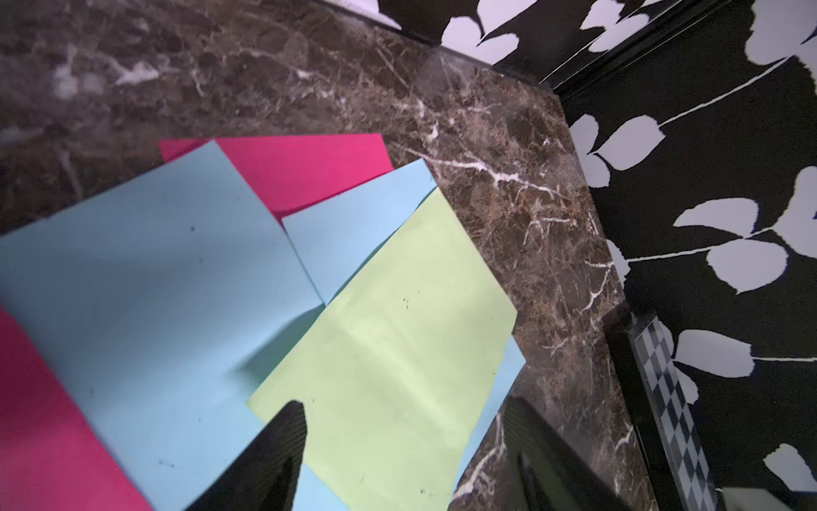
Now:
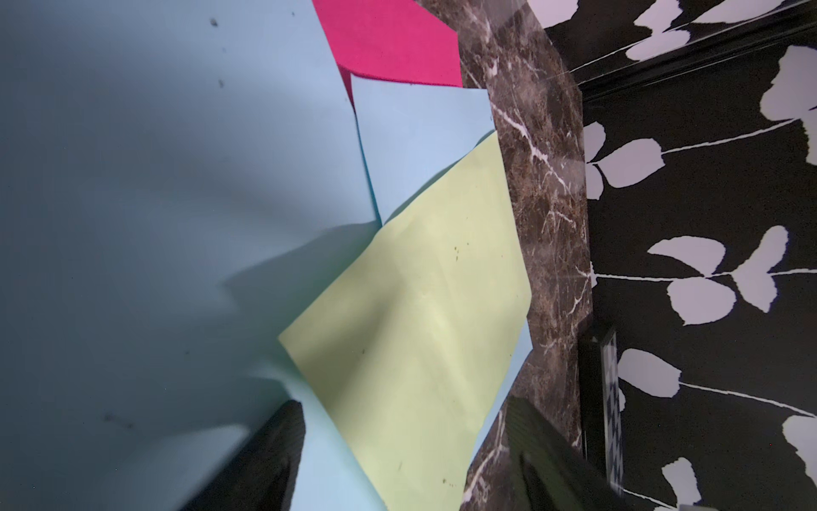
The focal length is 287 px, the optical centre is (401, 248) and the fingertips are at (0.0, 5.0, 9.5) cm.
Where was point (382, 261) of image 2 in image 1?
[328, 332]
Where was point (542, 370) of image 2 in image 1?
[552, 370]
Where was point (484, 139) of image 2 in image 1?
[425, 198]
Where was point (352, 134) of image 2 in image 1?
[290, 254]
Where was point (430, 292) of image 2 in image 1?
[382, 341]
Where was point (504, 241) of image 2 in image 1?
[465, 275]
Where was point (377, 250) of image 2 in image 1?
[322, 325]
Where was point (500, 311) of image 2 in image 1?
[470, 338]
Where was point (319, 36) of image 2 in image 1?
[255, 201]
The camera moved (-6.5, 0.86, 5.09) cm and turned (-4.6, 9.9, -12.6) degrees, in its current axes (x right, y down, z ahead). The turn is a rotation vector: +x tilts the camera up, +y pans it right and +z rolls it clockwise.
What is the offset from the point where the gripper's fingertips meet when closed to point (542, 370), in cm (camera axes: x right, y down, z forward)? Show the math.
Match in image 1: (552, 370)
Lens distortion: small
Corrected for the turn = (552, 370) rotated by (4.6, -9.9, 12.6) degrees = (466, 359)
Parallax in x = 466 - 542 = -76 px
Pixels from centre = 466 - 401 = 65 px
Depth = (focal length * move right - pixels from centre * move ahead) / parallax = (287 * (-6.5) - 65 * 5.09) / (-76) = (-1865.5 - 330.85) / (-76) = -2196.35 / (-76) = 28.9 cm
Right of the camera: about 14.3 cm
Down from the camera: about 11.6 cm
From the fingertips = (right, down, depth) - fingertips = (14.3, 11.6, 28.9) - (0.0, 5.0, 9.5) = (14.3, 6.6, 19.4) cm
If I closed now, would that point be between the fingertips? no
